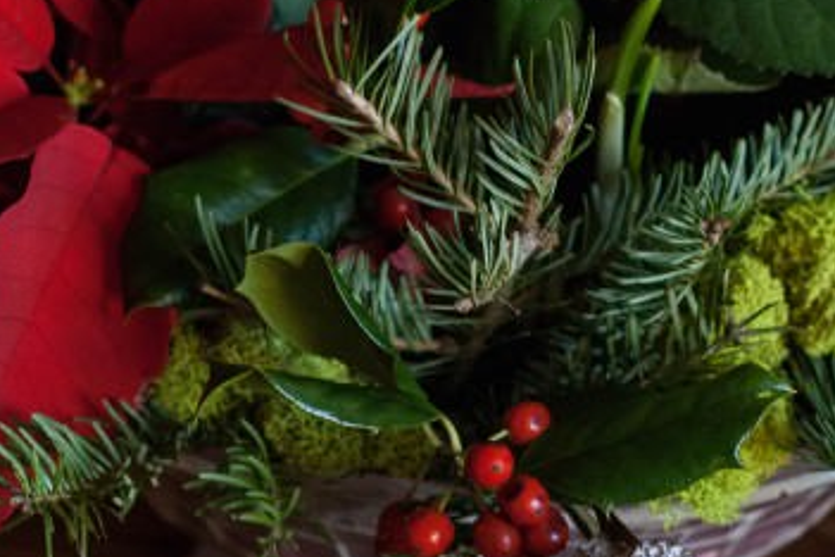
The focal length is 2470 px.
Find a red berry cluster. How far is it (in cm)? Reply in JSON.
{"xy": [498, 508], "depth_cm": 54.4}
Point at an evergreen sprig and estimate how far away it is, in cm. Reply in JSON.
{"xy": [77, 470], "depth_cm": 54.1}
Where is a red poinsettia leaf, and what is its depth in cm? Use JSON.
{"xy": [53, 317], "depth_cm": 53.7}
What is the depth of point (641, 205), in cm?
56.5
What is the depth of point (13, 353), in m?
0.533
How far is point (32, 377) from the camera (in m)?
0.535
